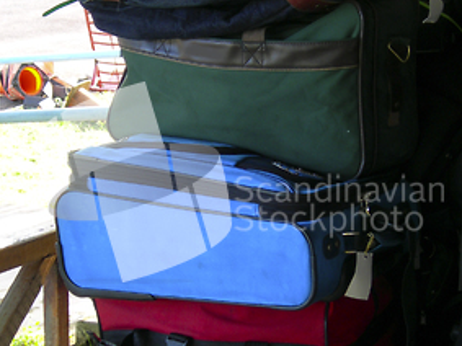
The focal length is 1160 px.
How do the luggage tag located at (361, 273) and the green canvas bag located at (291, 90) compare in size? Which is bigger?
The green canvas bag
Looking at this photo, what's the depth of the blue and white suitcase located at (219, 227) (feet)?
6.4 feet
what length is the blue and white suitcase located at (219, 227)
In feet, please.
1.9 feet
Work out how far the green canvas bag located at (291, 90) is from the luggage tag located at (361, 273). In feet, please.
1.1 feet
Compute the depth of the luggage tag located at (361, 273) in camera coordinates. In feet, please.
6.3 feet
